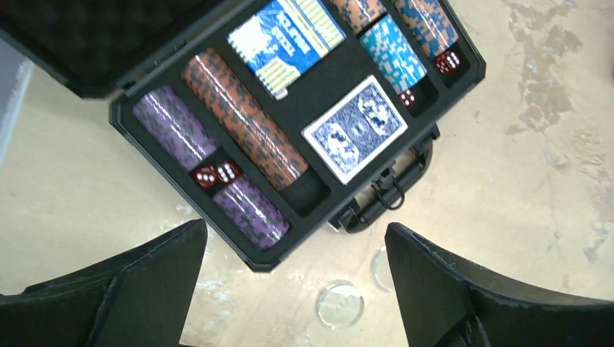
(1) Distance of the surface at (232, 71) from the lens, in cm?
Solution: About 28.2 cm.
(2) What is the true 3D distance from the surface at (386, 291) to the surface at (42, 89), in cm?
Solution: About 43.5 cm.
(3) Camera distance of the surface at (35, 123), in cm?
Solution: About 29.5 cm.
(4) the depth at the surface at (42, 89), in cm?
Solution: About 29.4 cm.
